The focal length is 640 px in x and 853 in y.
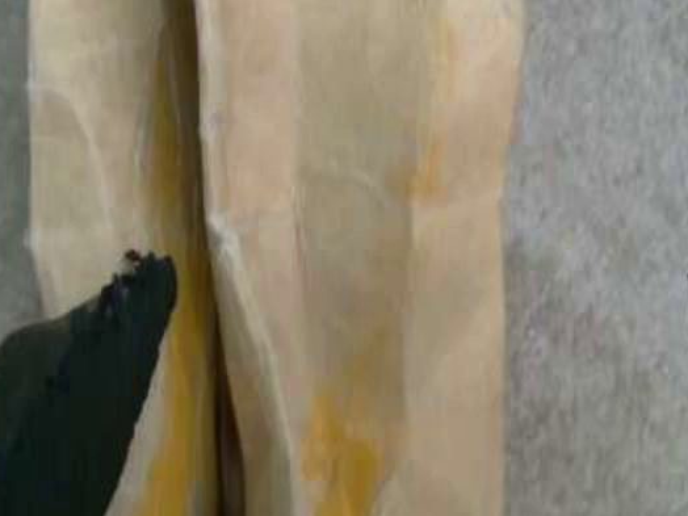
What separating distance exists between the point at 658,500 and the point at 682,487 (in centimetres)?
1.4

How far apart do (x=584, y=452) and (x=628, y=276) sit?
2.23 inches

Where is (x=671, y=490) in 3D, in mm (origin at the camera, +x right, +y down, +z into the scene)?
(129, 68, 240)

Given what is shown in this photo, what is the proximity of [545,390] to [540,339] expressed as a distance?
0.014m

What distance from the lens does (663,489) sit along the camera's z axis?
23.8 centimetres

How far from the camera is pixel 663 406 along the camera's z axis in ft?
0.799

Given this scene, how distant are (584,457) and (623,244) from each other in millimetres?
66

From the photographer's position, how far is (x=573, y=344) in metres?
0.229

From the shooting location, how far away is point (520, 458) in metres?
0.214

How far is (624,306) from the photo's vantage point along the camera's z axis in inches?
9.50

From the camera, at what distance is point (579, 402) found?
227mm

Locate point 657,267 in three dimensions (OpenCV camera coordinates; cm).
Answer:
(12.8, 0.3, 25.2)

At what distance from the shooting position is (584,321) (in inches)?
9.15

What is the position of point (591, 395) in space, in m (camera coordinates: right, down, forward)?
(0.092, 0.038, 0.229)

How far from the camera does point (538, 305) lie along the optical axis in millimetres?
225

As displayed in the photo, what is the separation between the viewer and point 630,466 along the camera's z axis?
233 millimetres
